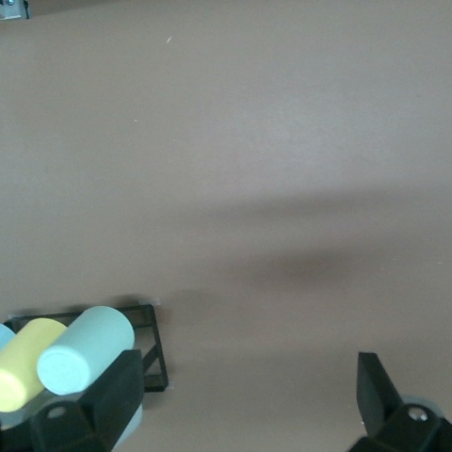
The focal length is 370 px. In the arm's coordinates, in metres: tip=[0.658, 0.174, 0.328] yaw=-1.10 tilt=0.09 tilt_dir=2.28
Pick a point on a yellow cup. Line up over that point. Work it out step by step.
Yellow cup: pixel (7, 383)
Going straight down, the gripper lands at: (290, 237)
Offset right in the picture ≈ -0.290 m
Offset up in the picture ≈ -0.129 m
Picture right, in the arm's axes = (cos(yaw), sin(yaw)) = (cos(-1.10), sin(-1.10)) = (0.454, -0.891)
Picture up, in the arm's axes = (-sin(yaw), cos(yaw)) = (0.891, 0.454)
Move = offset right * picture right + offset up * picture up = -0.290 * (0.454, -0.891) + (-0.129) * (0.891, 0.454) = (-0.247, 0.200) m
Goal = tip + move = (0.658, 0.174) + (-0.247, 0.200) = (0.411, 0.374) m
Length of the move = sqrt((-0.247)^2 + 0.200^2) = 0.318 m
Already lined up (within 0.02 m)? 0.318 >= 0.02, so no
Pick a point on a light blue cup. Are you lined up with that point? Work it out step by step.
Light blue cup: pixel (101, 333)
Going straight down, the gripper lands at: (290, 237)
Offset right in the picture ≈ -0.207 m
Offset up in the picture ≈ -0.089 m
Picture right, in the arm's axes = (cos(yaw), sin(yaw)) = (cos(-1.10), sin(-1.10)) = (0.454, -0.891)
Picture up, in the arm's axes = (-sin(yaw), cos(yaw)) = (0.891, 0.454)
Move = offset right * picture right + offset up * picture up = -0.207 * (0.454, -0.891) + (-0.089) * (0.891, 0.454) = (-0.173, 0.144) m
Goal = tip + move = (0.658, 0.174) + (-0.173, 0.144) = (0.485, 0.318) m
Length of the move = sqrt((-0.173)^2 + 0.144^2) = 0.225 m
Lined up (within 0.02 m)? 0.225 >= 0.02, so no
